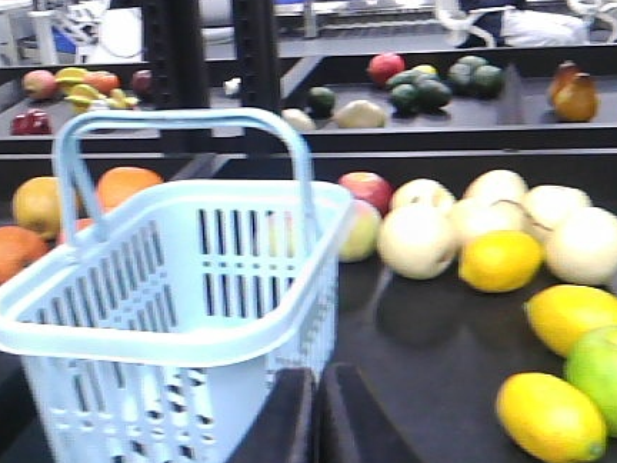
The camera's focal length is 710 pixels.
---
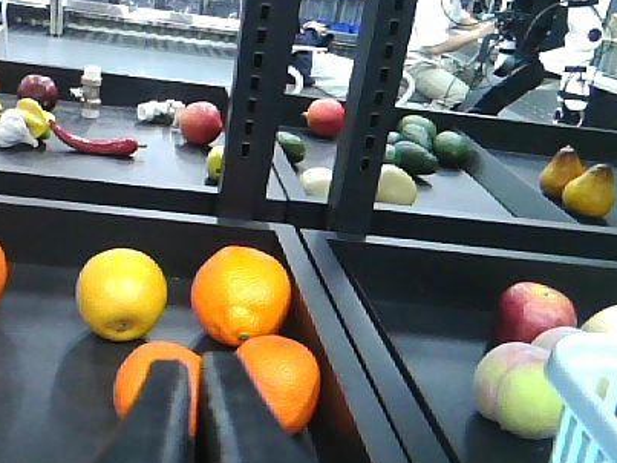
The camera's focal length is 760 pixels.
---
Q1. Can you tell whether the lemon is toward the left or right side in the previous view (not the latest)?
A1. Right.

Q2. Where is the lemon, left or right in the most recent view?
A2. Left.

